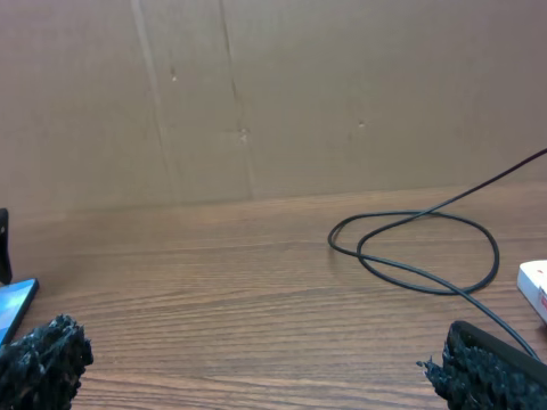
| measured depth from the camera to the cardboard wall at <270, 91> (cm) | 57.7 |
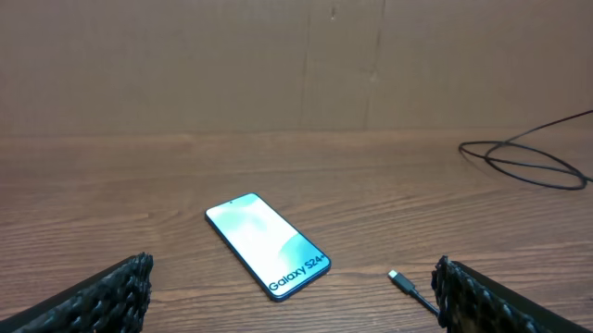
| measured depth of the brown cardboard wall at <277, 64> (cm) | 56.2 |
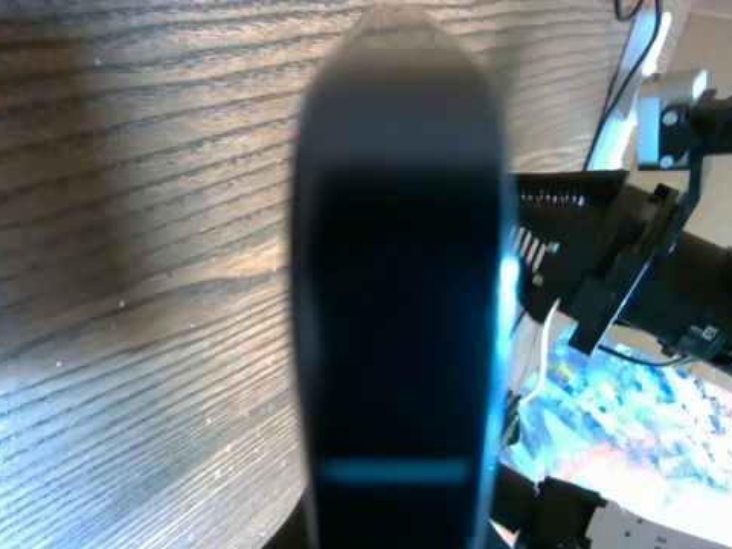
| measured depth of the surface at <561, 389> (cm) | 111.1 |
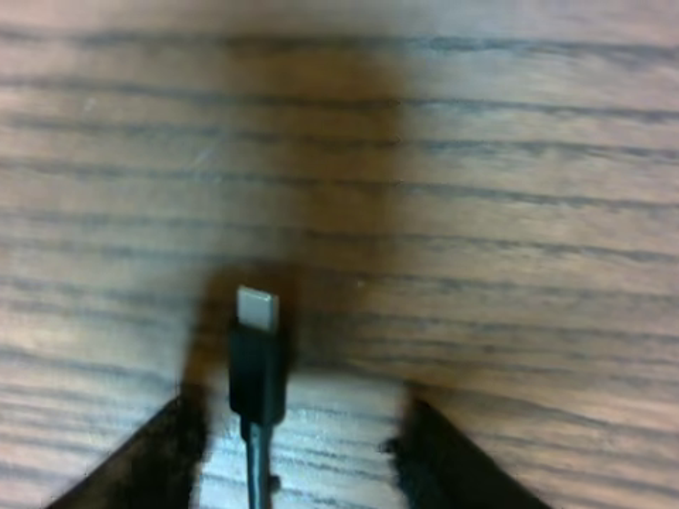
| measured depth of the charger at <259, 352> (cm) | 8.7 |
